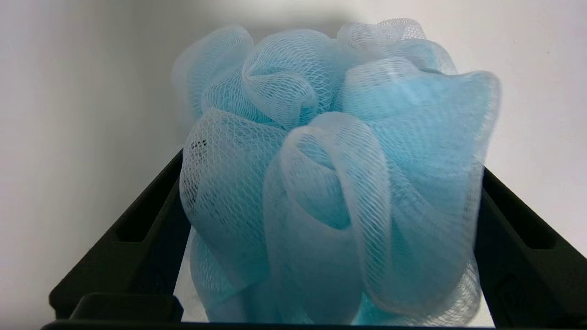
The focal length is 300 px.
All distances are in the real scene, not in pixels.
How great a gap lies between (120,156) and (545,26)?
294 millimetres

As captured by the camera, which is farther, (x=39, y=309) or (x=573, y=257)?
(x=39, y=309)

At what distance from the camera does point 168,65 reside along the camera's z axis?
0.568 ft

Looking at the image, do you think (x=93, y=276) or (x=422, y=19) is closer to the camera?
(x=93, y=276)

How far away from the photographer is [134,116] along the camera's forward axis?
173 millimetres

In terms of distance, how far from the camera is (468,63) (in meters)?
0.202

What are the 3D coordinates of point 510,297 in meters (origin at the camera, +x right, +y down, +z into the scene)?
(0.058, 0.034, 0.079)

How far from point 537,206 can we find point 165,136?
264 mm

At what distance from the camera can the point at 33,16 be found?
160 mm

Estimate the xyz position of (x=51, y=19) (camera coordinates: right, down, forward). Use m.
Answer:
(-0.133, -0.082, 0.161)

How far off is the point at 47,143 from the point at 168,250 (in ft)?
0.441

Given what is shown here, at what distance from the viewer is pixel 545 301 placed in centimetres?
6.8

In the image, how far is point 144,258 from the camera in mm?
73

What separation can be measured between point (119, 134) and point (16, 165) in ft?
0.185

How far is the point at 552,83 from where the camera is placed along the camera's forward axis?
0.213 meters

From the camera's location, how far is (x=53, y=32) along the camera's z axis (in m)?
0.162

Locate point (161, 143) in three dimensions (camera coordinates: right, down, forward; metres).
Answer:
(-0.079, -0.015, 0.176)

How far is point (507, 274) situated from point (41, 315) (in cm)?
23.1

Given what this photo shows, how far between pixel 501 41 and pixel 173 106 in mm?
222

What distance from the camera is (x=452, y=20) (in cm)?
19.7

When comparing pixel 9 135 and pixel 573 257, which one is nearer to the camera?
pixel 573 257

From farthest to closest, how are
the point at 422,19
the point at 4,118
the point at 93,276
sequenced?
the point at 422,19
the point at 4,118
the point at 93,276

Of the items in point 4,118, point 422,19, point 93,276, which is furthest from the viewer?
point 422,19
